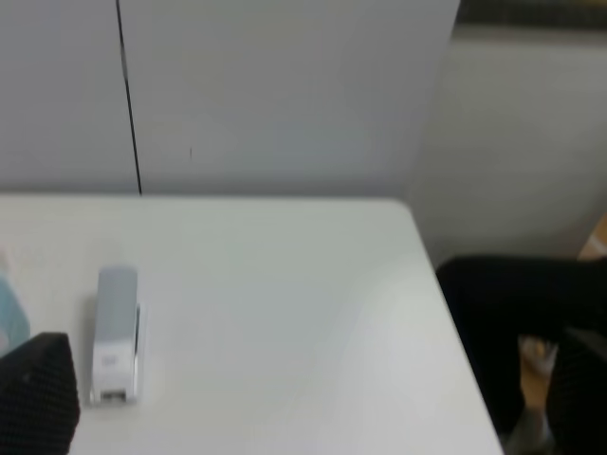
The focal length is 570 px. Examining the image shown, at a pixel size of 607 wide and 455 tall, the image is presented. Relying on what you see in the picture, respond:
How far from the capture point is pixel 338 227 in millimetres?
796

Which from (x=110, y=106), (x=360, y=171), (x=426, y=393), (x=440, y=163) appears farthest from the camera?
(x=440, y=163)

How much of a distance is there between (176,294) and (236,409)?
0.548 ft

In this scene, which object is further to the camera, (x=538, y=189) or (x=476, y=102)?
(x=538, y=189)

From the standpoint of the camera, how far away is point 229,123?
2.523 ft

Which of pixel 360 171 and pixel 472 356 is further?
pixel 472 356

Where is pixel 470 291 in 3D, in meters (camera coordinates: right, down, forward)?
(0.285, 0.101, 0.964)

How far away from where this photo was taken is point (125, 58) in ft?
2.255

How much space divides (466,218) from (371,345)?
520mm

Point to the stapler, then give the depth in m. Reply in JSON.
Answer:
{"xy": [116, 333], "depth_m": 0.545}

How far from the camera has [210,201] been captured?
2.650 ft

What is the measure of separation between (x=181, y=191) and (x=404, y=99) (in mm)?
343

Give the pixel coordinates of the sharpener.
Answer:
[8,318]

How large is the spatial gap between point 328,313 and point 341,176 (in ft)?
0.841

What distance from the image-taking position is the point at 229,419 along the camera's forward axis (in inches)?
22.07

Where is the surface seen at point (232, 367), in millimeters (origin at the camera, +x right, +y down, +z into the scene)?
(-72, 144, 606)

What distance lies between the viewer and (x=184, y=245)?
0.736 metres

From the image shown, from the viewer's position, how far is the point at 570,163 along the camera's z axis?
1.036 meters

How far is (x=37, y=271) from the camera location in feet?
2.221
